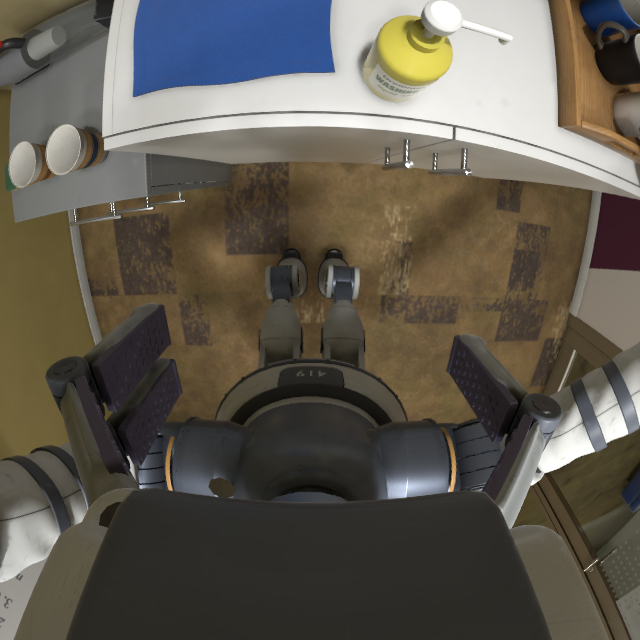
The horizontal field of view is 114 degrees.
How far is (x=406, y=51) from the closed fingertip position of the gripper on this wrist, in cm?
27.3

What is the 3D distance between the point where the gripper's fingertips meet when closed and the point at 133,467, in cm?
27.7

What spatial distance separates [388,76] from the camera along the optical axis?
247 mm

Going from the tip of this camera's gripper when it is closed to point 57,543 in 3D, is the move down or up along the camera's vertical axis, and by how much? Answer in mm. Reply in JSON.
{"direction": "down", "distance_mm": 20}

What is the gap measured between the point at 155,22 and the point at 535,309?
1756 millimetres

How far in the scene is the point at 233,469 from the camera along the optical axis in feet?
0.988

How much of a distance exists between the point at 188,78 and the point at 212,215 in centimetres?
92.9

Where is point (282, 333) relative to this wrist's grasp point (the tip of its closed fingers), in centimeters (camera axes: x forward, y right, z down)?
(61.0, -8.3, 1.7)

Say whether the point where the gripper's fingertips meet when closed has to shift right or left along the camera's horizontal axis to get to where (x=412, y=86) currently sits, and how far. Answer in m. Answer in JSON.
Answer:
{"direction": "right", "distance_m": 0.095}

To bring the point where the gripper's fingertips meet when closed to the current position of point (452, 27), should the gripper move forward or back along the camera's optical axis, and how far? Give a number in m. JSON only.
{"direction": "forward", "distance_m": 0.020}

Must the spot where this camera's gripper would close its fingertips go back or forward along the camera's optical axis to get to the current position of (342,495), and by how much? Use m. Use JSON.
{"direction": "forward", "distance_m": 0.141}

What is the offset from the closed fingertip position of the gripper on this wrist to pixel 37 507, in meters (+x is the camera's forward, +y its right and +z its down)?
(0.004, -0.195, 0.118)

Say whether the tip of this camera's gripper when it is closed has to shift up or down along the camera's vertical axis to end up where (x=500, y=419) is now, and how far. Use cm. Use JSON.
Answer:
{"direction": "down", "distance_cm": 1.9}

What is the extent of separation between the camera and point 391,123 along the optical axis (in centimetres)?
33.9

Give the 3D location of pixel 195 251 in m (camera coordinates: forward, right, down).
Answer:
(1.242, -0.513, -0.282)

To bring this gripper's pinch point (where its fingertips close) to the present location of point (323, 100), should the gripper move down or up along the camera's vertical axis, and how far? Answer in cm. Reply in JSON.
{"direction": "up", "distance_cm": 27.7}

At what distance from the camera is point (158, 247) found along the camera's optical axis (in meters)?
1.227

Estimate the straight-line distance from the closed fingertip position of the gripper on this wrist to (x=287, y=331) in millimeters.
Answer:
619

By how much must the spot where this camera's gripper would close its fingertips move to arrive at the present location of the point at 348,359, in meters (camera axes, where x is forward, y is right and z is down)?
(0.642, 0.072, 0.082)

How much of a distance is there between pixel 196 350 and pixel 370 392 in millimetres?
1185
